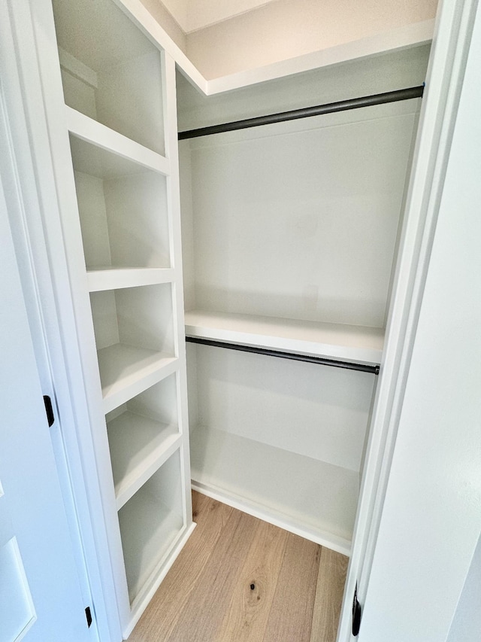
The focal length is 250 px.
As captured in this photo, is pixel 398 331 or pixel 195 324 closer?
pixel 398 331

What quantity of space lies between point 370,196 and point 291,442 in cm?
152

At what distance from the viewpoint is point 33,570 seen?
59 centimetres

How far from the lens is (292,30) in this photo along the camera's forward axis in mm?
1131

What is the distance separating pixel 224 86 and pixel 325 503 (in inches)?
80.9

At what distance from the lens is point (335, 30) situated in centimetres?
107

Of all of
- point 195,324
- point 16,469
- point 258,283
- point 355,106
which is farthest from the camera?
point 258,283

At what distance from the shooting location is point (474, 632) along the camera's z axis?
364mm

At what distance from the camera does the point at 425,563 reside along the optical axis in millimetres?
481

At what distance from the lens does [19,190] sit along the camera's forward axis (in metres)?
0.52

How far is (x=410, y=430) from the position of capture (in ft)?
1.65

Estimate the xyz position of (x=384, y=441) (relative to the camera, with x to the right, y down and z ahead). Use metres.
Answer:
(0.37, 0.31, 0.65)

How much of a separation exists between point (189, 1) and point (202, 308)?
1.56m

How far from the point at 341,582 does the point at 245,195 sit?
1.91 m

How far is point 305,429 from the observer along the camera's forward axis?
1.61 metres

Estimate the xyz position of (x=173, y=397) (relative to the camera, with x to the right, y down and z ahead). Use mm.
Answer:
(-302, 348, 1131)

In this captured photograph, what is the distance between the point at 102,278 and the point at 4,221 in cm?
26

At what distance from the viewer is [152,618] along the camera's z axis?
3.17ft

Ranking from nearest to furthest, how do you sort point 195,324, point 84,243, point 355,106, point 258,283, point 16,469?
point 16,469, point 355,106, point 84,243, point 195,324, point 258,283

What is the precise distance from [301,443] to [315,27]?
217 cm

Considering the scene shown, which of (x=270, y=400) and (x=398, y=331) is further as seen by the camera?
(x=270, y=400)

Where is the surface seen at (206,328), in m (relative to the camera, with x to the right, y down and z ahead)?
(-0.16, 0.04, 1.20)

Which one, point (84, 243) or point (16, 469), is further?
point (84, 243)
